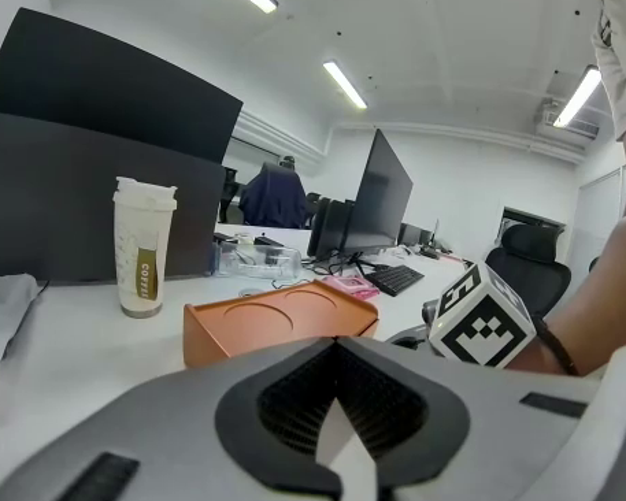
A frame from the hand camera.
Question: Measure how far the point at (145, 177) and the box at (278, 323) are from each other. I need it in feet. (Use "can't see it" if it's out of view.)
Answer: 1.1 ft

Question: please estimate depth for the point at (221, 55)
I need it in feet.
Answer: 7.3 ft

